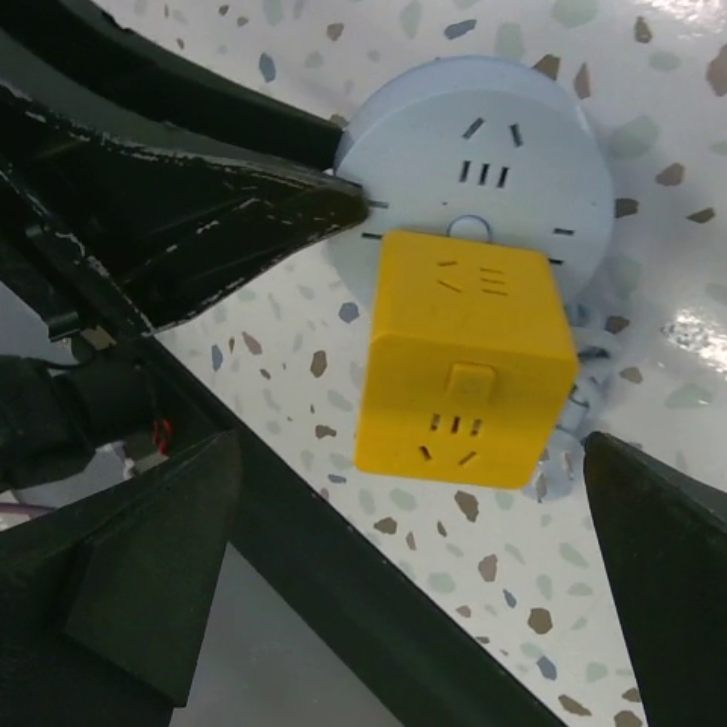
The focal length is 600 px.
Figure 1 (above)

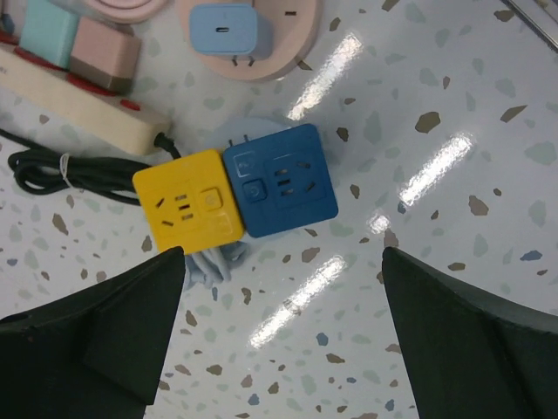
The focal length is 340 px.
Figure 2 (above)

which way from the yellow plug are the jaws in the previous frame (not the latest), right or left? left
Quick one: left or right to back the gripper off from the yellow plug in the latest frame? right
